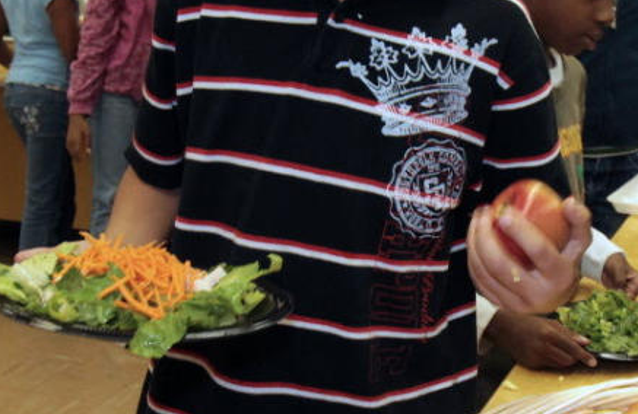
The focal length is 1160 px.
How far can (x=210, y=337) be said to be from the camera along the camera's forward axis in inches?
50.2

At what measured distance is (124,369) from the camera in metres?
4.55

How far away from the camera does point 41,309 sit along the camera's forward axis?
1371mm

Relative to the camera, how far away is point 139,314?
1330 millimetres

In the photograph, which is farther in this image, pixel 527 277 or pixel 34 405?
pixel 34 405

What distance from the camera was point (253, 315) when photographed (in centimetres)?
132

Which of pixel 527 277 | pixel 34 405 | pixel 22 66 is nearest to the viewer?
pixel 527 277

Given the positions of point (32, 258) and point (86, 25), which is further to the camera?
point (86, 25)

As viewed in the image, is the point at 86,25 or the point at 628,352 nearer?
the point at 628,352

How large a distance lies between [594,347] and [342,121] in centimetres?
93

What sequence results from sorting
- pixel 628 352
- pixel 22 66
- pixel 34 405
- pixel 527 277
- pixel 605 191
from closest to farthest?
1. pixel 527 277
2. pixel 628 352
3. pixel 605 191
4. pixel 34 405
5. pixel 22 66

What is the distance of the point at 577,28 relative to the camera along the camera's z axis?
241 centimetres

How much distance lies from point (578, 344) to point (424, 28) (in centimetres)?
90

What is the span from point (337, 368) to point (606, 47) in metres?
2.12

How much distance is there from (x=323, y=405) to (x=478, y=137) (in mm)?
396

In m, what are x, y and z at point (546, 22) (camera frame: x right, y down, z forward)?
(0.48, -0.39, 2.44)

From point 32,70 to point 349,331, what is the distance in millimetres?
3857

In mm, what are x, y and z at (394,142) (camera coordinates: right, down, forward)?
(95, -82, 1457)

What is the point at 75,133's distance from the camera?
4.94 metres

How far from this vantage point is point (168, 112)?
1.60 m

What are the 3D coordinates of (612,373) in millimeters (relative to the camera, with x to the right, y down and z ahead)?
(541, 308, 2162)

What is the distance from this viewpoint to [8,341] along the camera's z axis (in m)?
4.81

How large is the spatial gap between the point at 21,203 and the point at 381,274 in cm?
465
